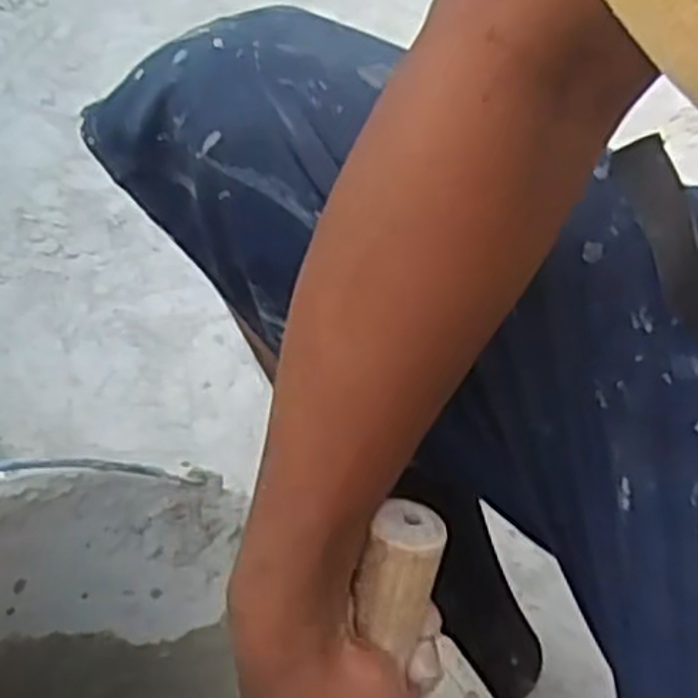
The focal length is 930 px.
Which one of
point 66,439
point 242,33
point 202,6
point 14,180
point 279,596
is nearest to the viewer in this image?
point 279,596

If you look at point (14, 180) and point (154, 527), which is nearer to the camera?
point (154, 527)

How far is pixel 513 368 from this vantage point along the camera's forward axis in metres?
0.40

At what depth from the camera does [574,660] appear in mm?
671

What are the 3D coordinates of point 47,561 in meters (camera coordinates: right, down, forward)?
(-0.163, 0.114, 0.503)

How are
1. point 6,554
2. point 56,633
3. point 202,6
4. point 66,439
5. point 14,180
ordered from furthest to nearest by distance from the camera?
point 202,6
point 14,180
point 66,439
point 56,633
point 6,554

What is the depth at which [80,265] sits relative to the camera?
2.839ft

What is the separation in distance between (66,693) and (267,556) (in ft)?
0.90

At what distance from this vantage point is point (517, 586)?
703 millimetres

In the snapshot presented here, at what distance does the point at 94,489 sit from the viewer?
1.671 ft

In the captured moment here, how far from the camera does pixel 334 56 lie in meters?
0.39

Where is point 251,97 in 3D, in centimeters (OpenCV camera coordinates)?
(-4.1, -10.4, 37.6)

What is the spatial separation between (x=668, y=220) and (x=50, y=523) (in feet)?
1.12

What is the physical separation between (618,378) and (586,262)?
0.163ft

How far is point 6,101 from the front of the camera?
3.309 feet

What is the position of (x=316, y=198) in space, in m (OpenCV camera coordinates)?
(-0.014, -0.062, 0.381)

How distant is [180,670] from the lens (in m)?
0.57

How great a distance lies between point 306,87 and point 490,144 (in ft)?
0.40

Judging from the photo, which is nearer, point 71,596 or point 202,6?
point 71,596

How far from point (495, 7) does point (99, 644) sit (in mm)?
429

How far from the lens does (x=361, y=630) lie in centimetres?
39.4

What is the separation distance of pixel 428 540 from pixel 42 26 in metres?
0.94
